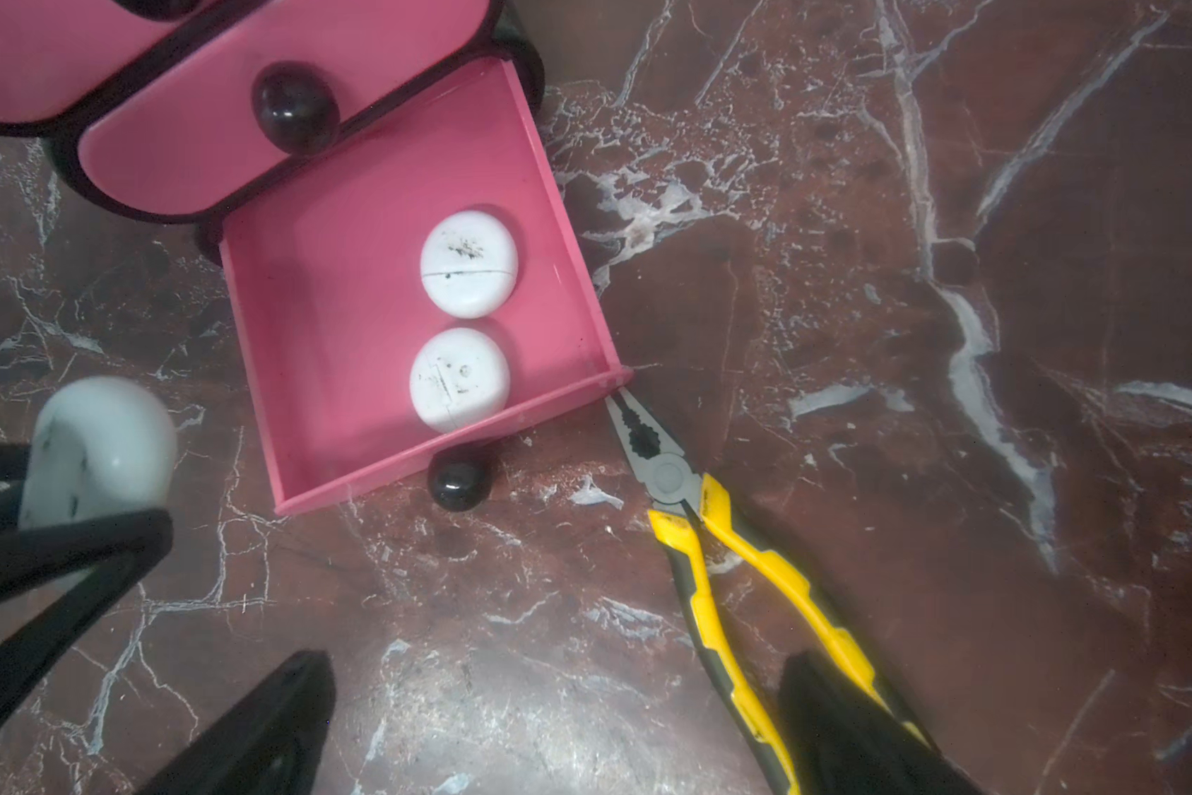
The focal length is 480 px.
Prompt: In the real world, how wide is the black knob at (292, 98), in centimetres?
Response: 2.9 centimetres

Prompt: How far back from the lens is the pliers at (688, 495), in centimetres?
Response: I'd estimate 20.7 centimetres.

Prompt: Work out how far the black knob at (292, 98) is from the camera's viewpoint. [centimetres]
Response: Close to 17.7 centimetres.

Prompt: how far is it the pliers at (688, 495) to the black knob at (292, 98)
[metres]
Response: My estimate is 0.214 metres.

